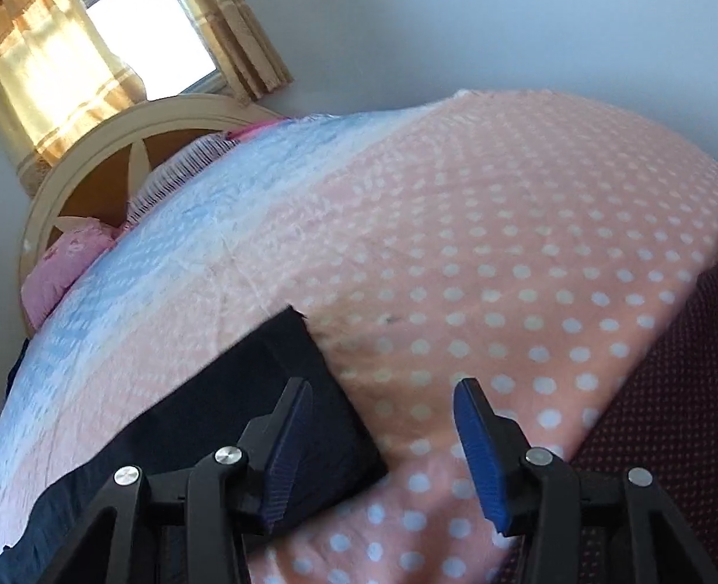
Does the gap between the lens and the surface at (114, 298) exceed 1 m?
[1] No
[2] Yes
1
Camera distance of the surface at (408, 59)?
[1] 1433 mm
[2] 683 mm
1
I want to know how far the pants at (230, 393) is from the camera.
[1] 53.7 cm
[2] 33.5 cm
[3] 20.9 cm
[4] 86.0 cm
3
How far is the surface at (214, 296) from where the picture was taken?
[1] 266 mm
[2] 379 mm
2
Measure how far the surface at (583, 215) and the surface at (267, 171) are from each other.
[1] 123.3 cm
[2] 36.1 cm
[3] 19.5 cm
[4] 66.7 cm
4
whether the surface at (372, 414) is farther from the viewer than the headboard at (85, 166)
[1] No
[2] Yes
1
